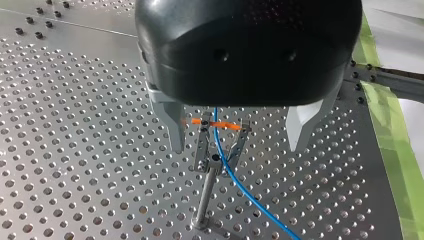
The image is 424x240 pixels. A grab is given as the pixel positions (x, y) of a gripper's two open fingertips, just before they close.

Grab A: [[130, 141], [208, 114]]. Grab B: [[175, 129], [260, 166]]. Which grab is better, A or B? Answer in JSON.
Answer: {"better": "B", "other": "misses"}

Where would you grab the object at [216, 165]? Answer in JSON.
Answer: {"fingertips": [[170, 161], [258, 133]]}

